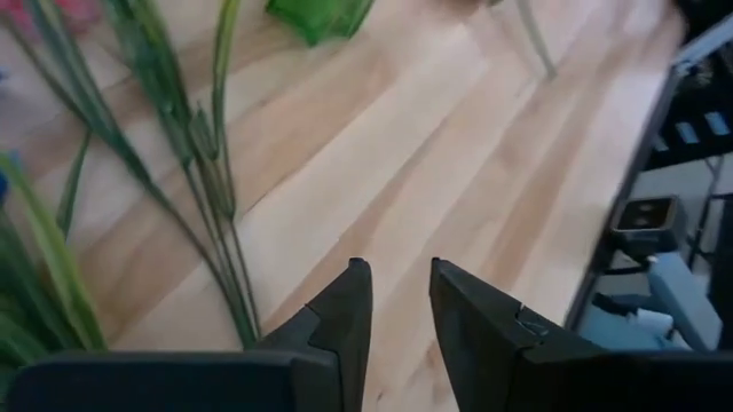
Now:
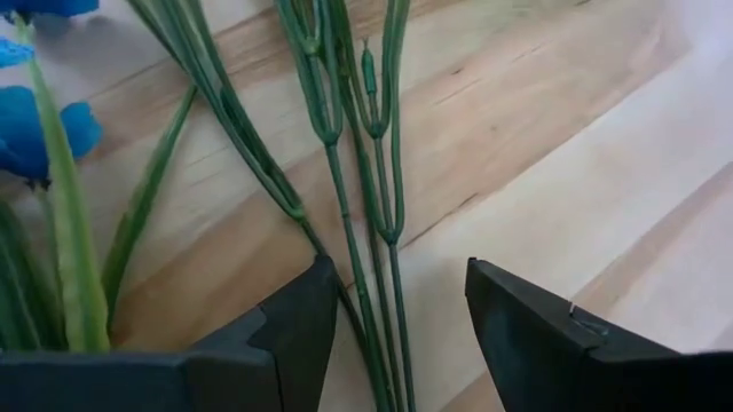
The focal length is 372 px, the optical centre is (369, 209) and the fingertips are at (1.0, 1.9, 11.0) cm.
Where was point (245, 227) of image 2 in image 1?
[142, 216]
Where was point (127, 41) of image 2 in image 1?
[30, 106]
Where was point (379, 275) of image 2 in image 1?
[225, 240]
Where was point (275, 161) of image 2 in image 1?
[151, 175]
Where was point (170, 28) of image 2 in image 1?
[75, 91]
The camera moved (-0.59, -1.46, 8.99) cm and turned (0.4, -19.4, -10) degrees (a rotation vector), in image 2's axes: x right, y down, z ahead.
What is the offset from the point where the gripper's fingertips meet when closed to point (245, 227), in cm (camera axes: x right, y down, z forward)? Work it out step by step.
Match in image 1: (142, 216)
Lens distortion: small
With the camera's turn undone = (142, 216) rotated by (-0.4, 19.4, 10) degrees = (291, 193)
Shift in x = 291 - 245 = 46 px
Pixels from centre = 291 - 369 = -78 px
Depth = (focal length * move right - pixels from centre * move ahead) / shift = (372 * (-0.59) - (-78) * 8.99) / 46 = (-219.48 - (-701.22)) / 46 = 481.74 / 46 = 10.5 cm
Right of the camera = (x - centre x) * depth / focal length = (245 - 369) * 10.5 / 372 = -3.5 cm
Down from the camera = (y - centre y) * depth / focal length = (227 - 209) * 10.5 / 372 = 0.5 cm
Offset = (right, down, depth) - fingertips = (-3.5, 0.5, 10.5) - (1.0, 1.9, 11.0) = (-4.5, -1.4, -0.5) cm
Between the fingers? maybe
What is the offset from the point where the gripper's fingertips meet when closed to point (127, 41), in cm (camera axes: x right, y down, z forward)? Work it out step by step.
Match in image 1: (30, 106)
Lens distortion: small
With the camera's turn undone = (30, 106) rotated by (-0.4, 19.4, 10) degrees = (228, 92)
Shift in x = 228 - 127 = 101 px
Pixels from centre = 228 - 369 = -141 px
Depth = (focal length * move right - pixels from centre * move ahead) / shift = (372 * (-0.59) - (-141) * 8.99) / 101 = (-219.48 - (-1267.59)) / 101 = 1048.11 / 101 = 10.4 cm
Right of the camera: about -6.9 cm
Down from the camera: about -4.8 cm
Offset = (right, down, depth) - fingertips = (-6.9, -4.8, 10.4) - (1.0, 1.9, 11.0) = (-7.9, -6.7, -0.6) cm
Between the fingers? no
